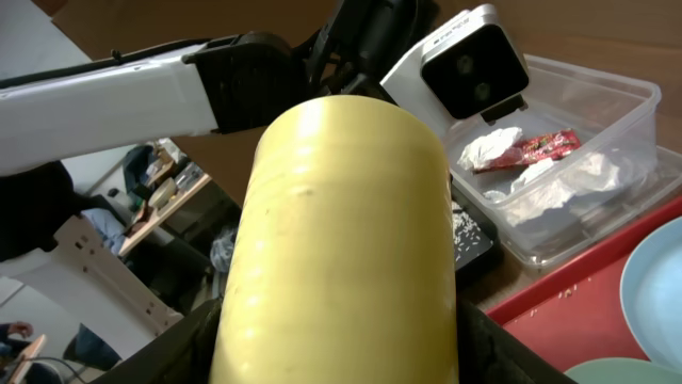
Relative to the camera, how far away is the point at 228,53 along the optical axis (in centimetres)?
22.5

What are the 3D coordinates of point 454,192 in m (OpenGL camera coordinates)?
(0.168, -0.002, -0.496)

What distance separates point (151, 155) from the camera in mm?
2630

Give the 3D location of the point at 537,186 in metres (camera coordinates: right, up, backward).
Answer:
(0.194, 0.005, -0.334)

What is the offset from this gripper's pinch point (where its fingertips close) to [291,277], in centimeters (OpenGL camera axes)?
(-1.0, 1.6, 1.9)

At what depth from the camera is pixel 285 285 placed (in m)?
0.075

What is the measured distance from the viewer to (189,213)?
242.5 centimetres

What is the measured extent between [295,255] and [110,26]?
31.15 inches

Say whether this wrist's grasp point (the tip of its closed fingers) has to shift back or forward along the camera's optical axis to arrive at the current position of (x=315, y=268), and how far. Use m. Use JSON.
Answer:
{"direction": "back", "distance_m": 0.019}

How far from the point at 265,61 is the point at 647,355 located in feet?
1.161

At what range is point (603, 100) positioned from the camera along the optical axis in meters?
0.377

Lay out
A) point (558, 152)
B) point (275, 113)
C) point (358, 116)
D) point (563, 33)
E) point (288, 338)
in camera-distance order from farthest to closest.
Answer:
1. point (563, 33)
2. point (558, 152)
3. point (275, 113)
4. point (358, 116)
5. point (288, 338)

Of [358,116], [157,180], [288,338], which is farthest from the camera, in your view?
[157,180]

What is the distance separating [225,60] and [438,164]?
18.1cm

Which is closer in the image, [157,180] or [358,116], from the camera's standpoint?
[358,116]

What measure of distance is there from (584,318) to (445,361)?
0.321 m

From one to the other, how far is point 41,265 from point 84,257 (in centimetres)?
3.1

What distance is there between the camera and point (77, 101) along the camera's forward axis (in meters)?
0.237

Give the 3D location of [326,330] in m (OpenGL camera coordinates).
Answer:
(-0.002, -0.028, -0.070)

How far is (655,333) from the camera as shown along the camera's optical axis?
0.273 metres

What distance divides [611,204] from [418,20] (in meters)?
0.291

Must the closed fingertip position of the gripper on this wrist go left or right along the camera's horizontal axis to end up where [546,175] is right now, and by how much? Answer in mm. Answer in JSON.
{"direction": "right", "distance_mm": 199}

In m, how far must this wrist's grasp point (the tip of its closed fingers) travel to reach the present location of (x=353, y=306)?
0.026

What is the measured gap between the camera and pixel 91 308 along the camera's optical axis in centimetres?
33.6

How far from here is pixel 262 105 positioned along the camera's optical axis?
0.795ft

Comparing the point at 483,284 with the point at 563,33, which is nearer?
the point at 483,284

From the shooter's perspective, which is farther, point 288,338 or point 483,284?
point 483,284
